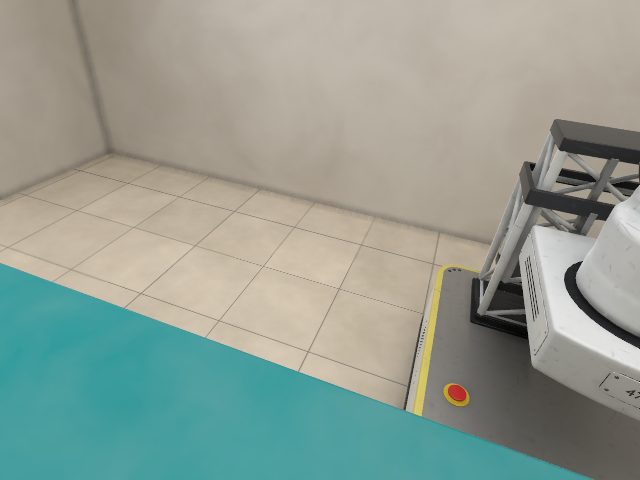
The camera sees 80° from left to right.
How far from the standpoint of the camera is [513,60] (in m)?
1.287

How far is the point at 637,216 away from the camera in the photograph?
1.589 ft

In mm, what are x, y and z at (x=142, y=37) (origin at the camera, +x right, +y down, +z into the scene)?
(-805, -918, 1724)

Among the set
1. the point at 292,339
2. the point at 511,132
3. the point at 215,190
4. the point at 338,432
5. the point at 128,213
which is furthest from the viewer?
the point at 215,190

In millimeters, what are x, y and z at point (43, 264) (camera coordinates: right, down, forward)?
(-982, 87, 1350)

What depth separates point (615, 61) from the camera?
119.7 cm

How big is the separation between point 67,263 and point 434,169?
4.742 feet

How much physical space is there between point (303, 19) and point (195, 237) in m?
0.948

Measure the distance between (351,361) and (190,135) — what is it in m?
1.408

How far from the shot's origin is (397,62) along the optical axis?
4.638 feet

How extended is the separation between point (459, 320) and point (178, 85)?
1624 millimetres

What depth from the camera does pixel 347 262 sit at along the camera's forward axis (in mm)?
1486

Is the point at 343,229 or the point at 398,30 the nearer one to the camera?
the point at 398,30

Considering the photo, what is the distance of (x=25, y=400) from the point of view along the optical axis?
0.163m

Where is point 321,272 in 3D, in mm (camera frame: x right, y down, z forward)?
(6, 122, 1424)

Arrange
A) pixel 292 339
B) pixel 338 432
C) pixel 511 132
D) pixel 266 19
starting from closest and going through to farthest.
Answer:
pixel 338 432, pixel 292 339, pixel 511 132, pixel 266 19

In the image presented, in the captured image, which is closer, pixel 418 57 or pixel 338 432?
pixel 338 432

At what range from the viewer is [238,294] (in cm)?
129.6

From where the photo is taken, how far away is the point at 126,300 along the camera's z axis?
48.67 inches

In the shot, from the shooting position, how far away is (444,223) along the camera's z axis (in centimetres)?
168.2

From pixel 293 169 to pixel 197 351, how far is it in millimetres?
1666

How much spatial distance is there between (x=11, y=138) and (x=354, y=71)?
150.3cm

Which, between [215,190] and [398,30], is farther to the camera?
[215,190]
